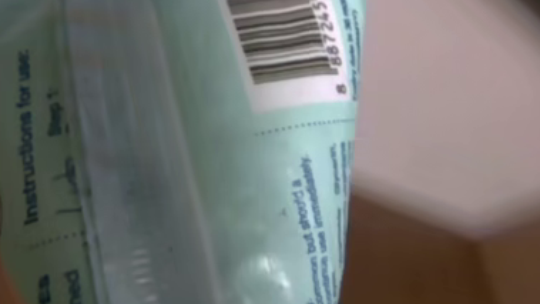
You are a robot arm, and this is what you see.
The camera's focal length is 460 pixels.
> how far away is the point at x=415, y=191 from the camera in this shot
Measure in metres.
0.915 m
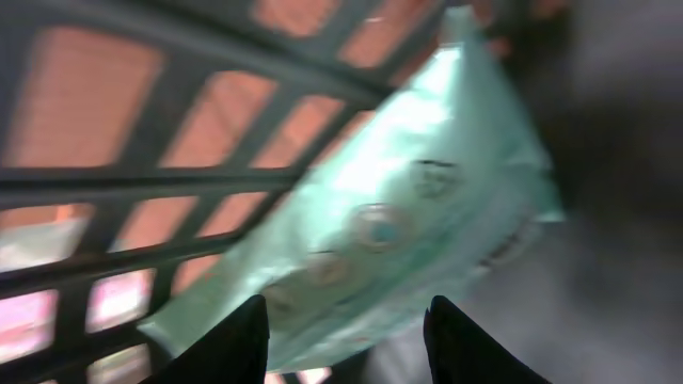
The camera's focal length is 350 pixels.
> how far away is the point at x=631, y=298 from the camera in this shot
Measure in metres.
0.109 m
